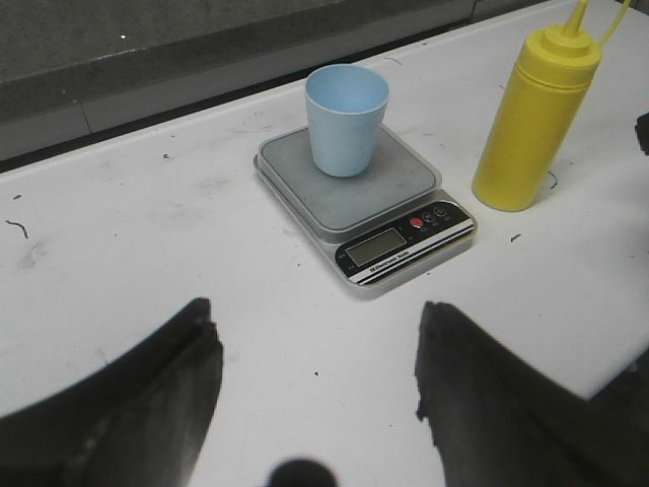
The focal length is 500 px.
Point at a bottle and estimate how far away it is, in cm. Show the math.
Position in the image: (560, 58)
Endpoints: (510, 79), (576, 111)
Apparent size = √((576 - 510)² + (111 - 79)²) = 73 px
Actual size ≈ 6.0 cm
Distance from the camera = focal length × actual size / apparent size = 500 × 6.0 / 73 = 41.1 cm
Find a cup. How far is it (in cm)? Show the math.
Position in the image: (346, 93)
Endpoints: (347, 64), (347, 176)
Apparent size = 176 - 64 = 112 px
Actual size ≈ 10.1 cm
Distance from the camera = focal length × actual size / apparent size = 500 × 10.1 / 112 = 45.1 cm
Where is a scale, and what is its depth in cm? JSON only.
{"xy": [383, 223], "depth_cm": 45.9}
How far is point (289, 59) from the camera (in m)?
0.630
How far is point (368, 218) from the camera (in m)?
0.446
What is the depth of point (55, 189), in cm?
50.0
